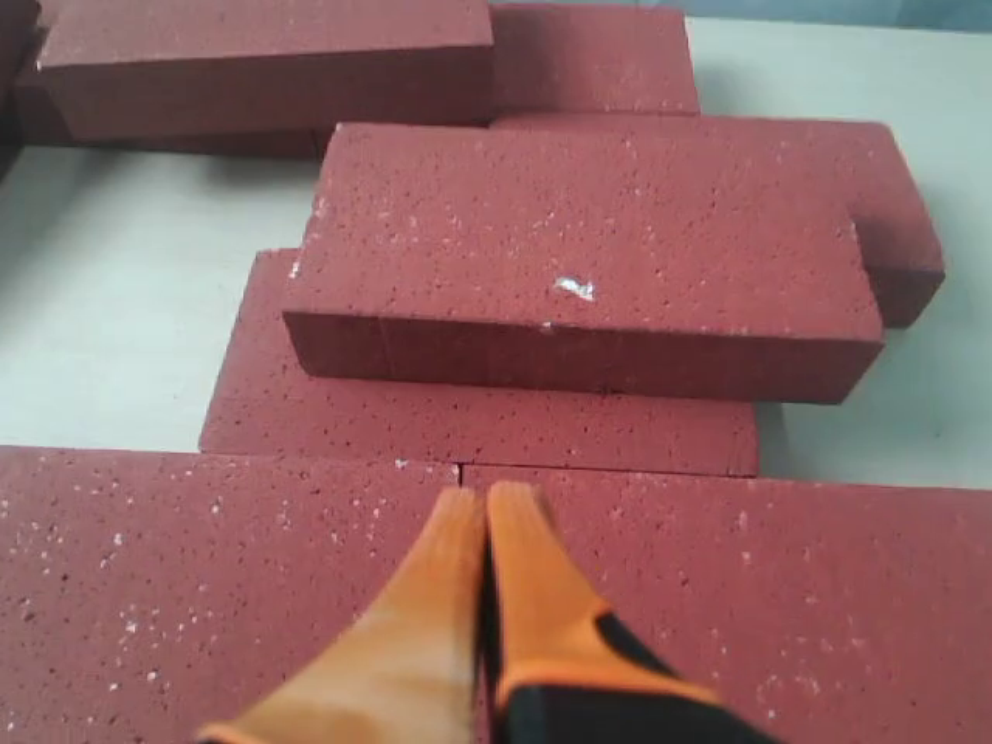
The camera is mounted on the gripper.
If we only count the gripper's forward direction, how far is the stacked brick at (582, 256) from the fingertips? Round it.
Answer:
21 cm.
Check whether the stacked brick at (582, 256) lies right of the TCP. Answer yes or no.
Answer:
Yes.
